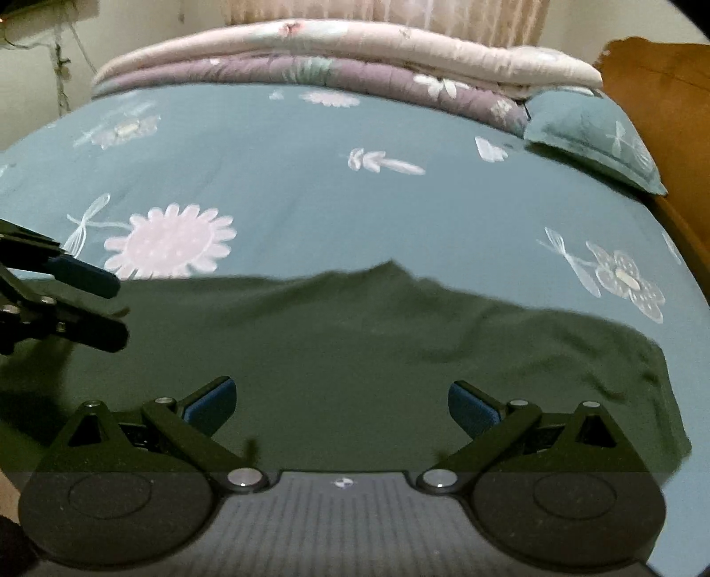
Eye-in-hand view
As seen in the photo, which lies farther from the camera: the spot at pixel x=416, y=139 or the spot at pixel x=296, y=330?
the spot at pixel x=416, y=139

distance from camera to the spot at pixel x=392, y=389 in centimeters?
roughly 20.0 cm

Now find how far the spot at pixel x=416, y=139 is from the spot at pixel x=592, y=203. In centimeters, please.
roughly 36.3 cm

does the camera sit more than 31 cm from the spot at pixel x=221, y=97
yes

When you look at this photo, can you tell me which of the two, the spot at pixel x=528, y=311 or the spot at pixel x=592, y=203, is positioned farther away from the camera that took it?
the spot at pixel x=592, y=203

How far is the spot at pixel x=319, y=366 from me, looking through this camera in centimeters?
roughly 20.6 cm

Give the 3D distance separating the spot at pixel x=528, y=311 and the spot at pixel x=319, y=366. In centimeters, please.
roughly 17.2 cm

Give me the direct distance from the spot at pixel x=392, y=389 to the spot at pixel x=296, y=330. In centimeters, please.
roughly 7.4 cm

